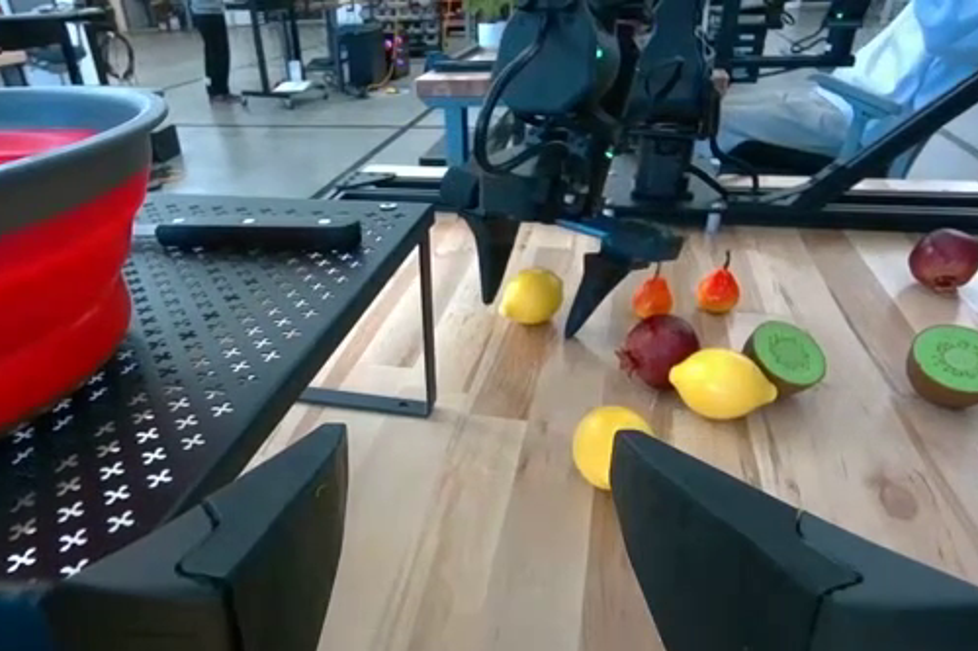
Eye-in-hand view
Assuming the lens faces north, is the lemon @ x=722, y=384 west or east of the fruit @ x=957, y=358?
West
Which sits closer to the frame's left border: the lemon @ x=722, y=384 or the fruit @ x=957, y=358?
The lemon
